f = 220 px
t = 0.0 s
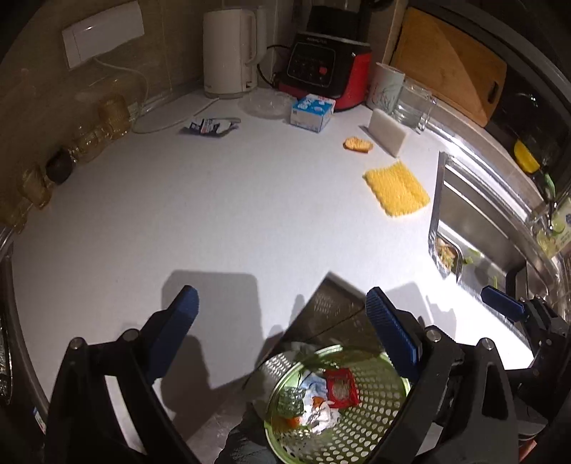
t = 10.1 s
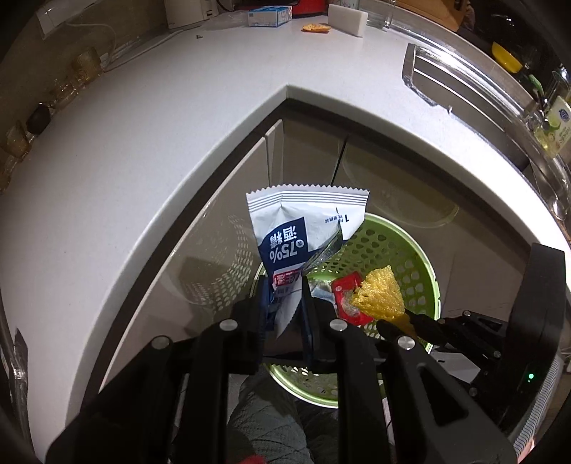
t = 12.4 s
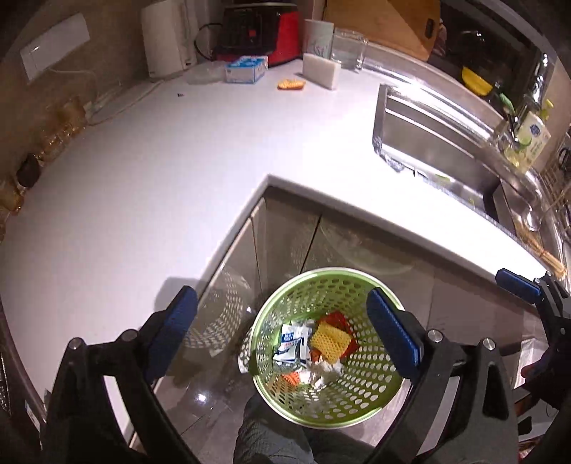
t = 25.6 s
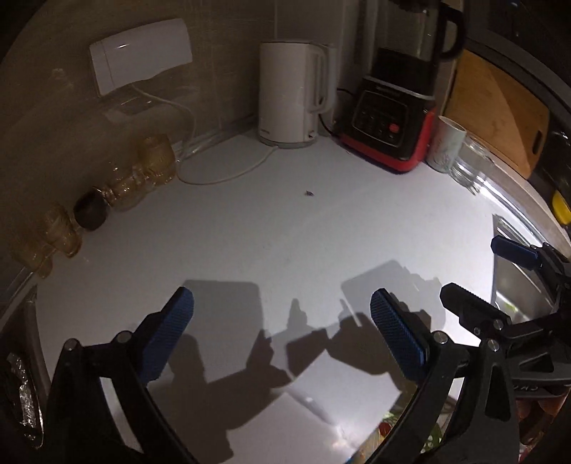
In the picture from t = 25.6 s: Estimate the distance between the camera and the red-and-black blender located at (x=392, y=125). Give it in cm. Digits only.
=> 37.7
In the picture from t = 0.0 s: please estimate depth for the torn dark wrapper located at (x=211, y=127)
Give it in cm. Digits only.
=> 37.1
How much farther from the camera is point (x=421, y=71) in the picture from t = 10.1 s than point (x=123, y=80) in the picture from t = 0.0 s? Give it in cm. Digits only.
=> 5.1
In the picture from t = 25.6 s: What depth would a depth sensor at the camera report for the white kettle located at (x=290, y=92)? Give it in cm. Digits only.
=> 38.5
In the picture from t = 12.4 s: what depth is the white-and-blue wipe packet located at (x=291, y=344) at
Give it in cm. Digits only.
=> 48.6
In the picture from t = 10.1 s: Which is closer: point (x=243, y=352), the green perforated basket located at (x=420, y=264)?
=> point (x=243, y=352)
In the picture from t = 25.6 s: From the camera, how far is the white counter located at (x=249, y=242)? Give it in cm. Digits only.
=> 30.9
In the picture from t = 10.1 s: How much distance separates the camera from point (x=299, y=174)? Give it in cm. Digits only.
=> 31.8
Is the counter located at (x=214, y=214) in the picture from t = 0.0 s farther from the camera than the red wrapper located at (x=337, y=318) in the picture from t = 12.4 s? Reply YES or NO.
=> NO.
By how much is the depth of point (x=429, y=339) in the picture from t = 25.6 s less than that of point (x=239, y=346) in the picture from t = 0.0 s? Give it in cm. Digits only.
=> 12.2
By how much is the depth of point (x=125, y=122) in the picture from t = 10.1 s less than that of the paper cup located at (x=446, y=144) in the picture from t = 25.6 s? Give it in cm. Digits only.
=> 22.9
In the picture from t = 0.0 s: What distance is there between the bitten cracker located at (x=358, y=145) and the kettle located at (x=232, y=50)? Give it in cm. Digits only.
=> 36.4
